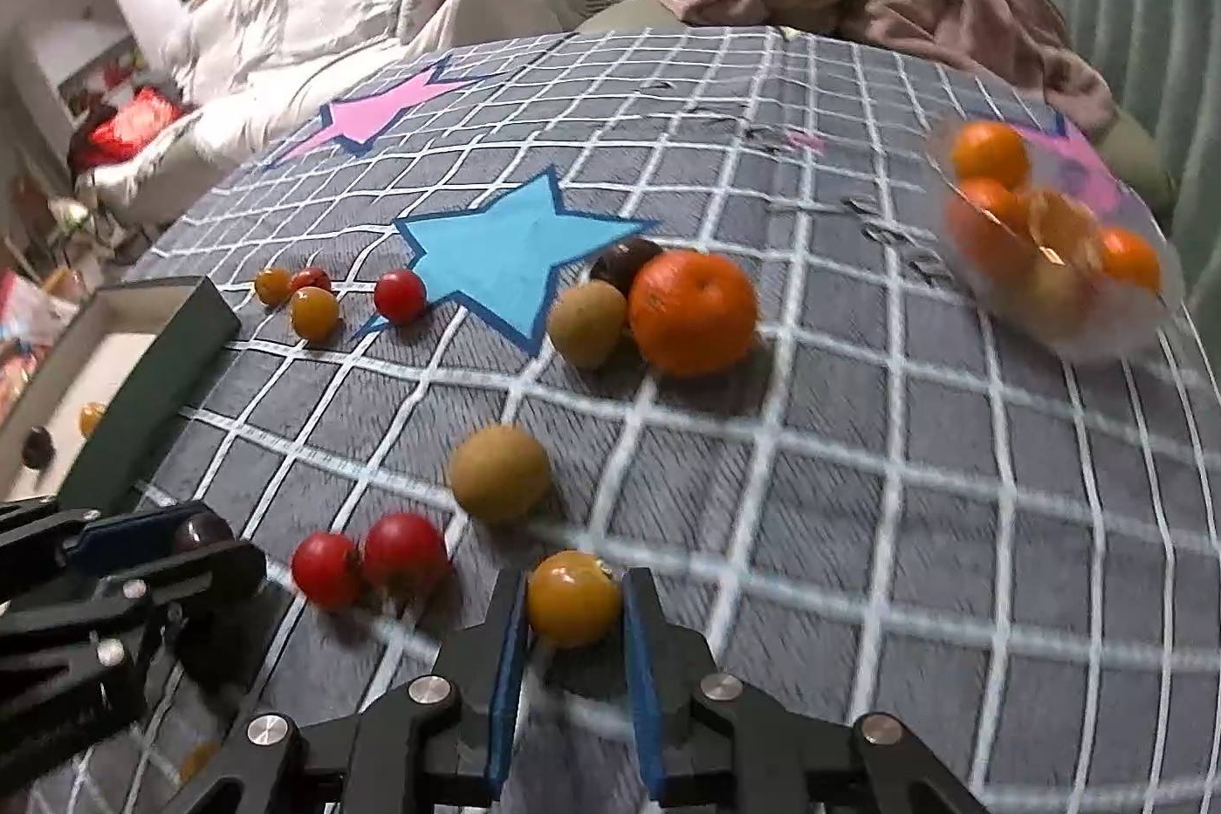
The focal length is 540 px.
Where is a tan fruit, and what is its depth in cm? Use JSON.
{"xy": [498, 468], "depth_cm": 13.5}
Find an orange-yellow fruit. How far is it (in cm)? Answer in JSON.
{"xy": [572, 591], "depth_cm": 11.0}
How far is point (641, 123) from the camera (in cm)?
26.9
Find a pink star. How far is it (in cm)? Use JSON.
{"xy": [353, 122], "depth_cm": 39.6}
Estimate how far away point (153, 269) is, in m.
0.337
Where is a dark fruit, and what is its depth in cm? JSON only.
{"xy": [620, 264], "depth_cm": 16.6}
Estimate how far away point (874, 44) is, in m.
0.501
